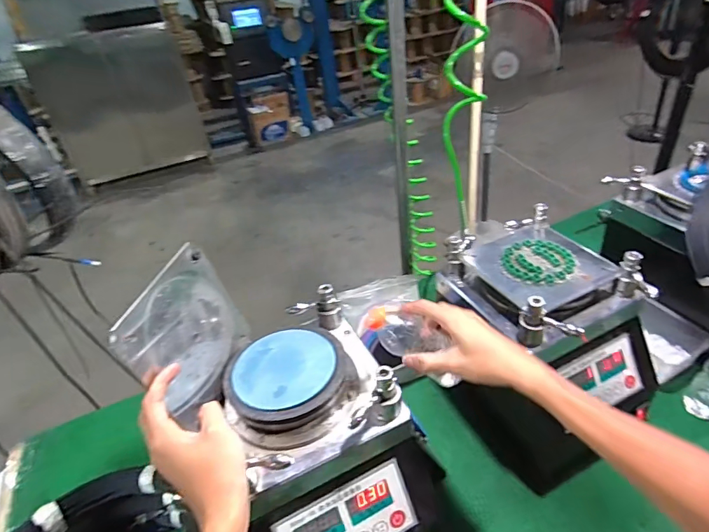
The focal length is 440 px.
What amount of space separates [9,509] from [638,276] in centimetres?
102.8

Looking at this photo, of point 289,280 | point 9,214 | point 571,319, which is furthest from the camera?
point 289,280

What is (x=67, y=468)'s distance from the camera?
2.621 ft

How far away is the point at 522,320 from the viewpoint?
0.550 meters

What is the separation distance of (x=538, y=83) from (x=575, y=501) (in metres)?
1.925

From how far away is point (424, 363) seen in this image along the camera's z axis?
47.4cm

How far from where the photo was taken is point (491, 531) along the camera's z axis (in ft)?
1.968

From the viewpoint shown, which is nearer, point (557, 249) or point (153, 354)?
point (153, 354)

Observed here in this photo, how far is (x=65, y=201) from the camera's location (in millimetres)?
803

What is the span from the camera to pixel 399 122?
2.976 ft

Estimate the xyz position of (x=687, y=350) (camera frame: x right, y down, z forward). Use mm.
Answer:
(602, 153, 755)

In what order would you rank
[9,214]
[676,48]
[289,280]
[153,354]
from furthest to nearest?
[289,280]
[676,48]
[9,214]
[153,354]

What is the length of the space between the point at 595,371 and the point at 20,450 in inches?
38.62

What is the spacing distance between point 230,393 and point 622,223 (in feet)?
2.541

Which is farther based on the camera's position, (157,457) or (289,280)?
(289,280)

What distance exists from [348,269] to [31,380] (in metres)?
1.361

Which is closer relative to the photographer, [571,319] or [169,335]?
[169,335]

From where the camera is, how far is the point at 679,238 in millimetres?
710

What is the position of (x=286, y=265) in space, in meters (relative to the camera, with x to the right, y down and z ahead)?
(-0.436, -0.006, 2.852)

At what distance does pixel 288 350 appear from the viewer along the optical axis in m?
0.561

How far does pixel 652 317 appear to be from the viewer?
800mm

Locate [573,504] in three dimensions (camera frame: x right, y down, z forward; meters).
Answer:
(0.311, 0.339, 0.602)

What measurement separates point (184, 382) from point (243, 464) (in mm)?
134
